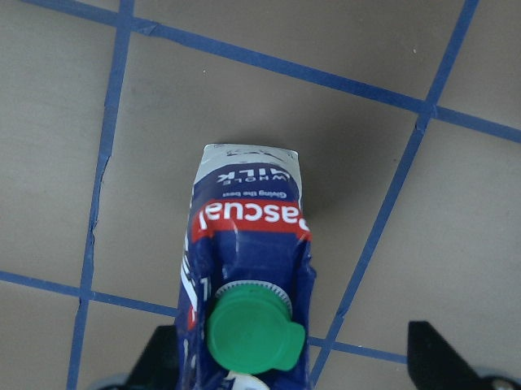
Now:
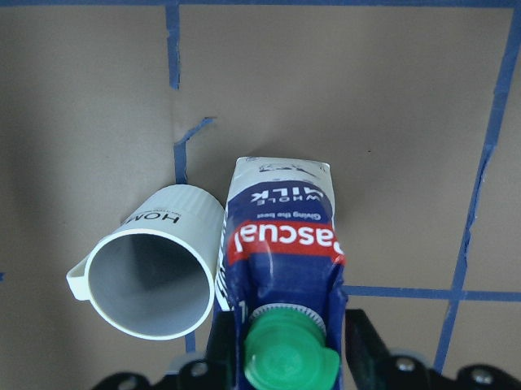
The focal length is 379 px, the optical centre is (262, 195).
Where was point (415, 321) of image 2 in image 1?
[47, 313]
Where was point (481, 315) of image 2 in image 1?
[111, 318]
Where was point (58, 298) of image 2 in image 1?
out of view
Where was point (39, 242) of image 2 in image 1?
out of view
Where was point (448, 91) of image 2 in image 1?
[58, 92]
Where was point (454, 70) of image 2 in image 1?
[62, 73]
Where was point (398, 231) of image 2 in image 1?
[21, 221]
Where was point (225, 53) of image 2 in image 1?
out of view
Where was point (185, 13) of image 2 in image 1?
out of view
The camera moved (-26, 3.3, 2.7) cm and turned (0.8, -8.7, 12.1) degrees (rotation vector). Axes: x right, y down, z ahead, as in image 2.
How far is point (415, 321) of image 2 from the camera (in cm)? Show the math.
In image 1: (47, 313)
Lens distortion: small
Without the rotation = (47, 313) rotated by (-0.8, 8.7, -12.1) degrees = (144, 345)
Disparity in x = 144 - 415 = -271 px
Pixels from centre = 144 - 262 = -118 px
Depth = (focal length * move right - pixels from centre * move ahead) / disparity = (379 * (-26) - (-118) * 2.7) / (-271) = (-9854 - (-318.6)) / (-271) = -9535.4 / (-271) = 35.2 cm
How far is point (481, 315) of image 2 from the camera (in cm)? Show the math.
In image 1: (111, 318)
Lens distortion: small
Without the rotation = (111, 318) rotated by (-0.8, 8.7, -12.1) degrees = (201, 341)
Disparity in x = 201 - 481 = -280 px
Pixels from centre = 201 - 262 = -61 px
Depth = (focal length * move right - pixels from centre * move ahead) / disparity = (379 * (-26) - (-61) * 2.7) / (-280) = (-9854 - (-164.7)) / (-280) = -9689.3 / (-280) = 34.6 cm
